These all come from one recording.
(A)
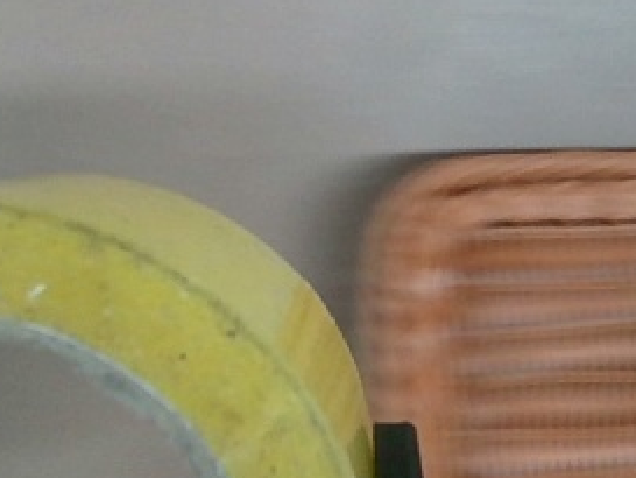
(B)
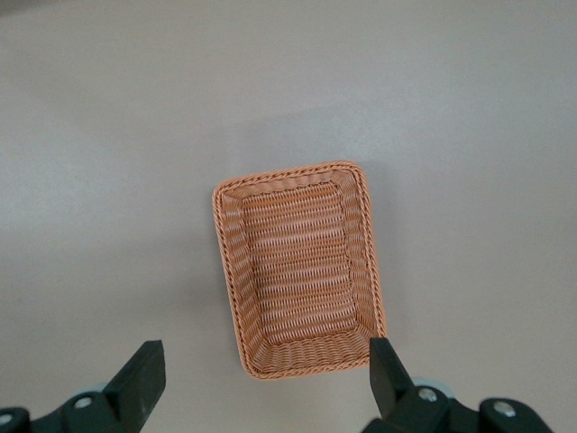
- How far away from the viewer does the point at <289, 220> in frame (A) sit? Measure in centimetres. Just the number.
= 35.9
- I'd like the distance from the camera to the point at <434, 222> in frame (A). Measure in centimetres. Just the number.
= 33.5
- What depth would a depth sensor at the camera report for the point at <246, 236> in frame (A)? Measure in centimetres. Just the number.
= 15.2
